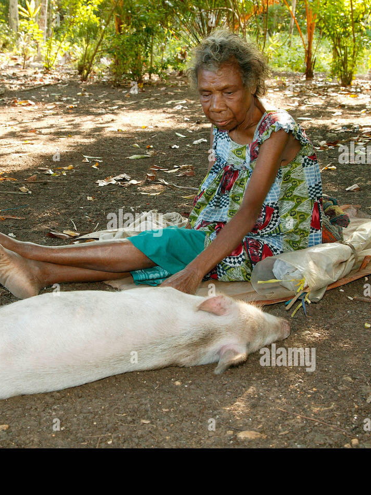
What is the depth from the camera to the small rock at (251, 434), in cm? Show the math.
Edges: (236, 436), (263, 435)
Physical size across the view ≈ 12.1 cm
Size in the image = √((263 - 236)² + (436 - 435)²) = 27 px
Focal length ≈ 530 px
Depth = focal length · physical size / size in the image = 530 · 12.1 / 27 = 237.5 cm
